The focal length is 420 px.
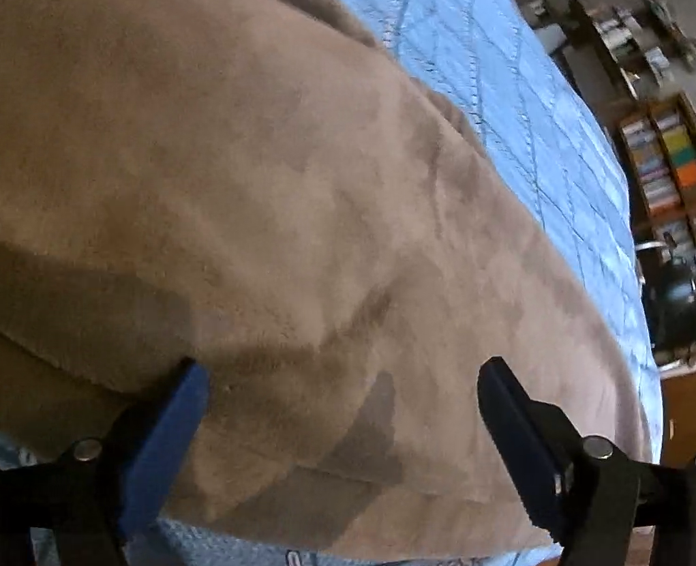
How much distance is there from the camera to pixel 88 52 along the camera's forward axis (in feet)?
0.297

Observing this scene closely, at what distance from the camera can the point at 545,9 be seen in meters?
2.976

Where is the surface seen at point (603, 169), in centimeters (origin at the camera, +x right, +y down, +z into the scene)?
(61.0, -25.9, 83.2)

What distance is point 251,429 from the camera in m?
0.121

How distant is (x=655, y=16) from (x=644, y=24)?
0.148 metres

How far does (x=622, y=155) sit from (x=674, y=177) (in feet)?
1.454

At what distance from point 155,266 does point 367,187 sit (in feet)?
0.336

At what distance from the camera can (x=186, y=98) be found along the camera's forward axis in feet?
0.384

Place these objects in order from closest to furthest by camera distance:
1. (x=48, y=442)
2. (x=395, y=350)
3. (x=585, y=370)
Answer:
1. (x=48, y=442)
2. (x=395, y=350)
3. (x=585, y=370)

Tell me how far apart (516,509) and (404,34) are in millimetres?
385

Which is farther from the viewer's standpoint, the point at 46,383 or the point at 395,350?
the point at 395,350

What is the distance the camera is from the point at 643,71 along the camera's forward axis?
240.5 centimetres

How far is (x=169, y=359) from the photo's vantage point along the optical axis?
0.340 ft

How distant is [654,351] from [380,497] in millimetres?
2218

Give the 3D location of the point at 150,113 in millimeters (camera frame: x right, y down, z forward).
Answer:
(-59, -50, 107)

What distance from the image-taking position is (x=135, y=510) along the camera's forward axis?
0.206ft

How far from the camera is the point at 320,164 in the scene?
0.522 ft

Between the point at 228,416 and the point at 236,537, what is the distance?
0.146 feet

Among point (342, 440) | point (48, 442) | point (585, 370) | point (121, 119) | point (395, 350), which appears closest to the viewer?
point (48, 442)

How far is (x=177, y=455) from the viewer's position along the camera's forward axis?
85 millimetres

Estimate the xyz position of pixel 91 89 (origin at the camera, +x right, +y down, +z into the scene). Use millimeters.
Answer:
(-72, -53, 92)

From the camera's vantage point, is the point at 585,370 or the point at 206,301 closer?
the point at 206,301

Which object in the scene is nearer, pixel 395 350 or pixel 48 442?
pixel 48 442
